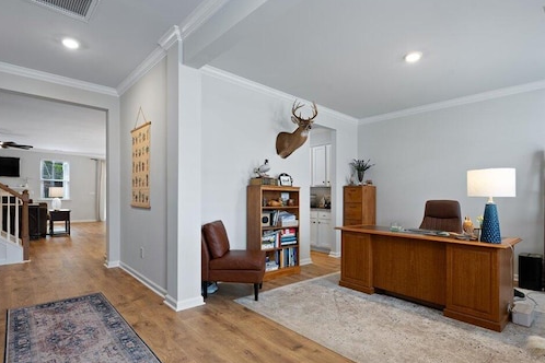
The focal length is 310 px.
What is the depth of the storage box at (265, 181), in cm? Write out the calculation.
Opposite edges: (249, 180), (277, 181)
True size ≈ 38.2 cm
Apparent size = √((277 − 249)² + (181 − 180)²) = 28 px
Depth = focal length × true size / apparent size = 310 × 38.2 / 28 = 422.9 cm
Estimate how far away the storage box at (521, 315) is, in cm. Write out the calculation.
Opposite edges: (523, 301), (523, 326)
True size ≈ 22.7 cm
Apparent size = 326 − 301 = 25 px
Depth = focal length × true size / apparent size = 310 × 22.7 / 25 = 281.5 cm
